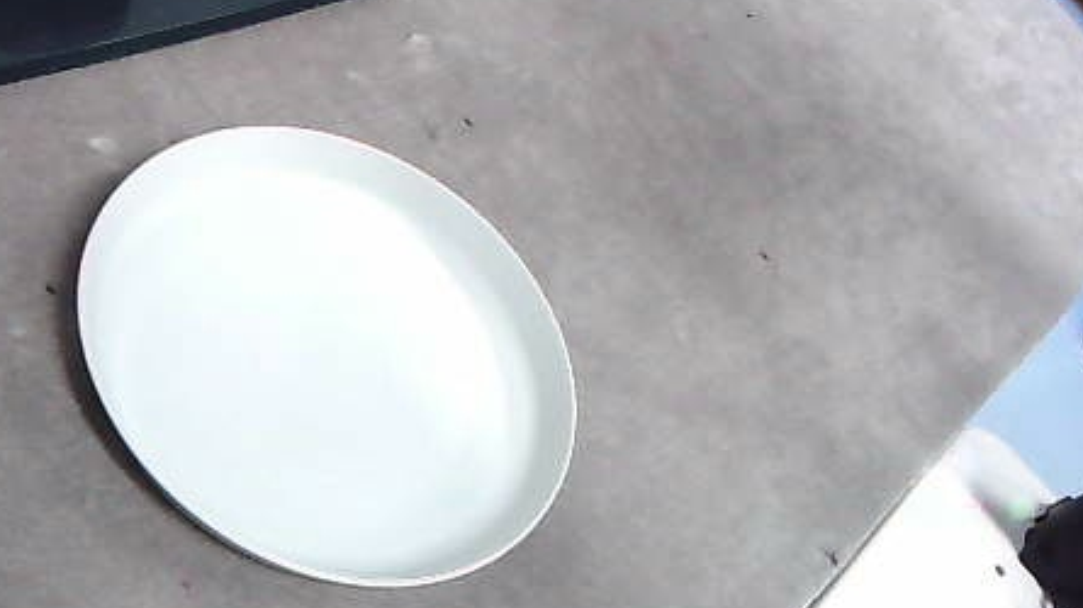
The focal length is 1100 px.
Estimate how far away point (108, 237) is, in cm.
37.2
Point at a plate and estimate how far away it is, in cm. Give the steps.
Location: (329, 358)
Opposite edges: (138, 168), (513, 543)
Size in pixels = √((513 − 138)² + (543 − 168)²) = 530 px
Real size ≈ 18.7 cm
Depth = focal length × real size ÷ size in pixels = 1100 × 18.7 ÷ 530 = 38.8 cm
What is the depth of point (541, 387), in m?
0.431
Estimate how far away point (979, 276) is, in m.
0.633
